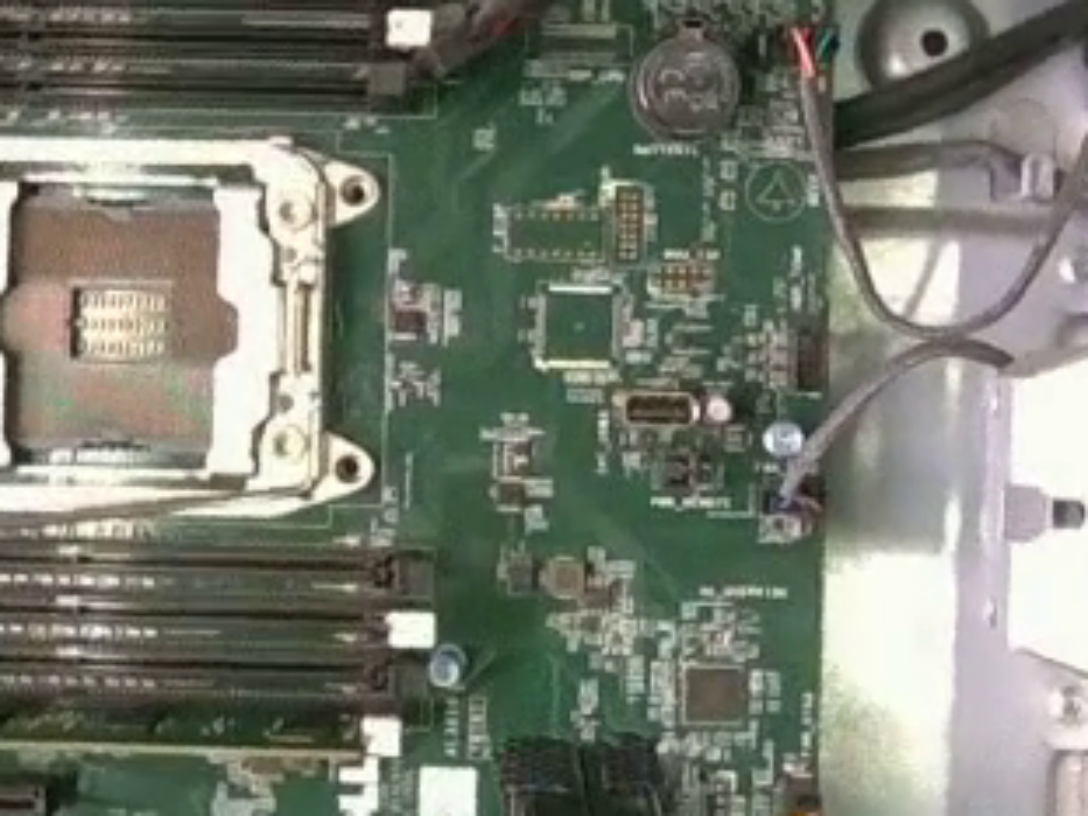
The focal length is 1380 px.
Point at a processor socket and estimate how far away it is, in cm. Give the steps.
Position in the image: (113, 295)
Edge pixels: (118, 503), (123, 143)
Apparent size = √((123 − 118)² + (503 − 143)²) = 360 px
True size ≈ 7.3 cm
Distance from the camera = focal length × true size ÷ apparent size = 1380 × 7.3 ÷ 360 = 28.0 cm
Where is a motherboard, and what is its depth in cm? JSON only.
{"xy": [43, 422], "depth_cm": 27.8}
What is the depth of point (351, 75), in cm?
27.8
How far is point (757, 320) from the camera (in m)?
0.282
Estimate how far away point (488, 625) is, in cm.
28.1
